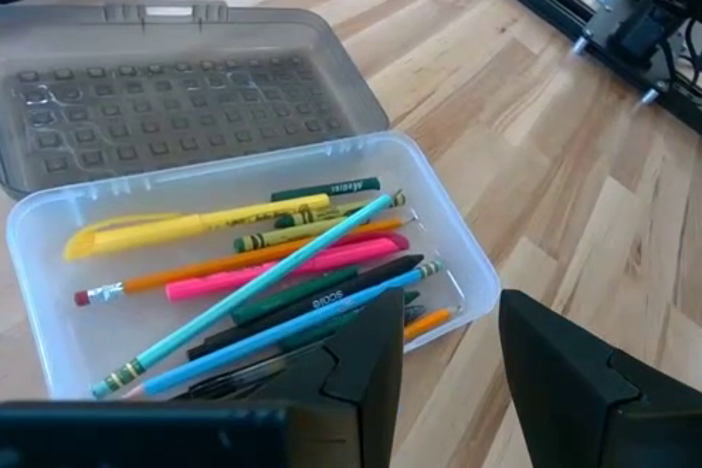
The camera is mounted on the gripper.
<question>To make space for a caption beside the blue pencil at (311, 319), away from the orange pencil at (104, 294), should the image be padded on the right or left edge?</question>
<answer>right</answer>
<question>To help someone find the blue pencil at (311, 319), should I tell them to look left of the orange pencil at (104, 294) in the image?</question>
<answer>no</answer>
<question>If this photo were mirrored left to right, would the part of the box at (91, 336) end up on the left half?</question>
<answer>no</answer>
